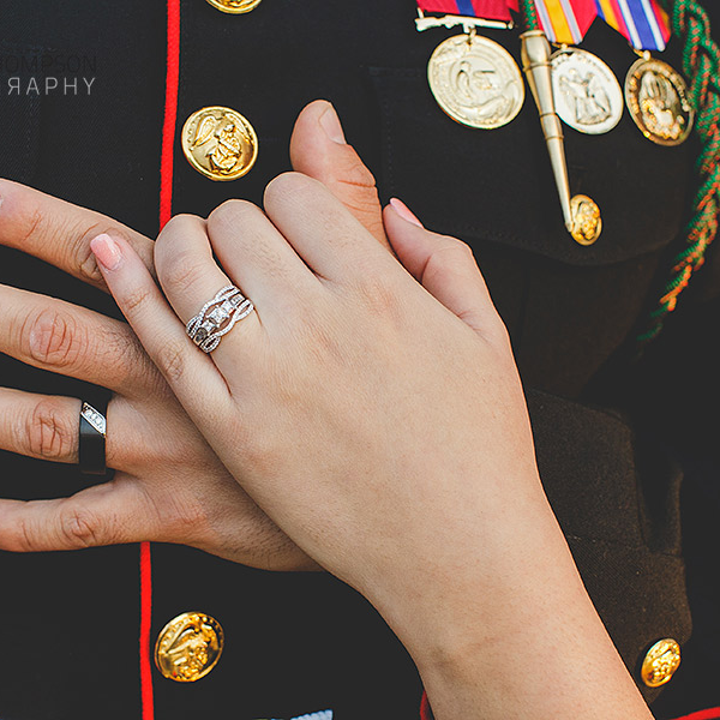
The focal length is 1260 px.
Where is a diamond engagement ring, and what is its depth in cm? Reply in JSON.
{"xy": [219, 318], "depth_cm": 34.9}
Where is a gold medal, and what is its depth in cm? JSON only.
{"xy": [475, 82], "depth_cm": 42.1}
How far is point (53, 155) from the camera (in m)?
0.38
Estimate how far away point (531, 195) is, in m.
0.43
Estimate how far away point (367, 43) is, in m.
0.41
